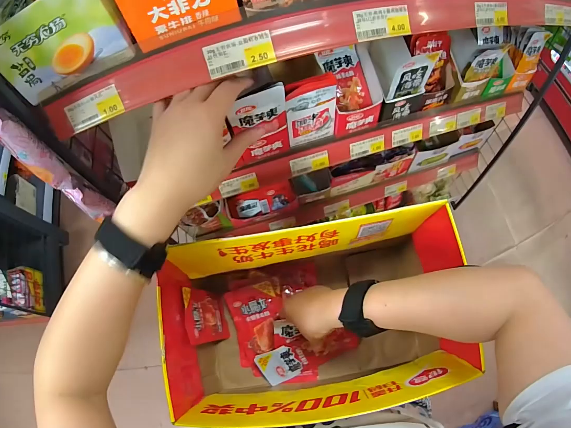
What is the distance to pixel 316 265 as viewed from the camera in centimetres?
52.8

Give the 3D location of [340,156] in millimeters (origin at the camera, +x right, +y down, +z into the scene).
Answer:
(87, -90, 494)

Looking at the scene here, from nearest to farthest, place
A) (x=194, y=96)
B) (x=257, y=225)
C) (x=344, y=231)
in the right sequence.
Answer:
(x=194, y=96), (x=344, y=231), (x=257, y=225)

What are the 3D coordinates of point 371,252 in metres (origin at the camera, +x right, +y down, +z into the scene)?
(0.145, 0.065, 0.525)

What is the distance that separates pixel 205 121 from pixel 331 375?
422 millimetres

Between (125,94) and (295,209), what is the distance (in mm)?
480

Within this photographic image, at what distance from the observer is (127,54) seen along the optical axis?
22.8cm

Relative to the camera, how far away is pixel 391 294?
0.974ft

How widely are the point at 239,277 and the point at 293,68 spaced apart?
37.1cm

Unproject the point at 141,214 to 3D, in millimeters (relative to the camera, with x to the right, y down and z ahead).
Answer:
(-111, 1, 231)

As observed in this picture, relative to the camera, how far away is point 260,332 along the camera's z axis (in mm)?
481

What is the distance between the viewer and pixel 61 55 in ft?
0.654

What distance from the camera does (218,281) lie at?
0.501m

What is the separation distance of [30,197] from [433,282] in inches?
58.15

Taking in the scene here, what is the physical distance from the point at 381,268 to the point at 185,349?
324mm

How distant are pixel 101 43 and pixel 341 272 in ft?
1.496

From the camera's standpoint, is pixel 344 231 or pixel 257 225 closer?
pixel 344 231

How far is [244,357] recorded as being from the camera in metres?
0.474

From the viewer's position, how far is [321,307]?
1.175ft

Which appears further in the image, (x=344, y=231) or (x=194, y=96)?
(x=344, y=231)

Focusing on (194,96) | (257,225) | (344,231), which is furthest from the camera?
(257,225)

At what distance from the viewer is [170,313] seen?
33.1 cm
